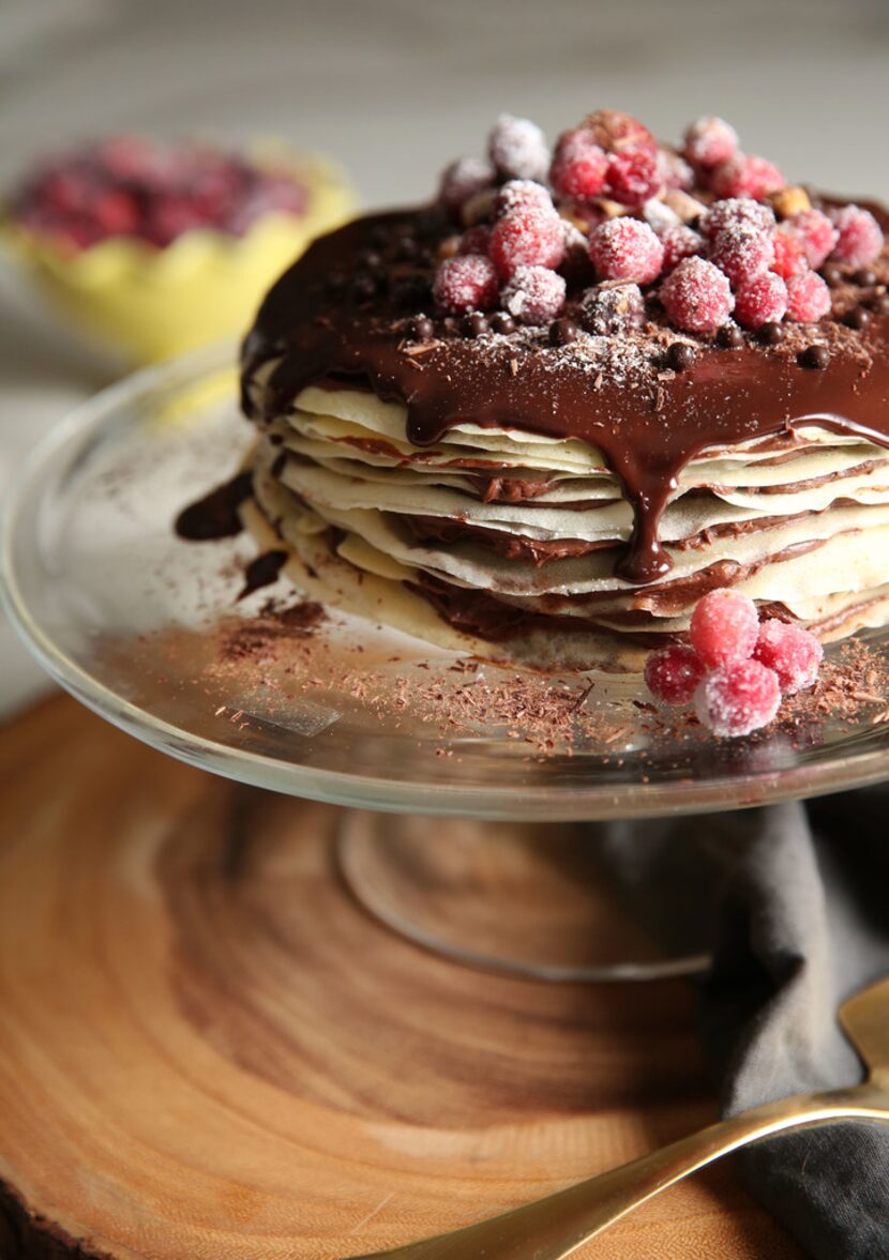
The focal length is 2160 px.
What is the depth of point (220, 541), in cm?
60.4
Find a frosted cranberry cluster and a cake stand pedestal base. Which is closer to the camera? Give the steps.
Frosted cranberry cluster: at (639, 230), depth ≈ 53.0 cm
Cake stand pedestal base: at (530, 894), depth ≈ 61.0 cm
Comparison: 53.0 < 61.0
Closer to the camera: frosted cranberry cluster
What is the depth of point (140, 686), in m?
0.538
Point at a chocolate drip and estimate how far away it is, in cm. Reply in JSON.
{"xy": [215, 512], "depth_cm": 61.8}
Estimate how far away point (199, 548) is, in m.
0.602
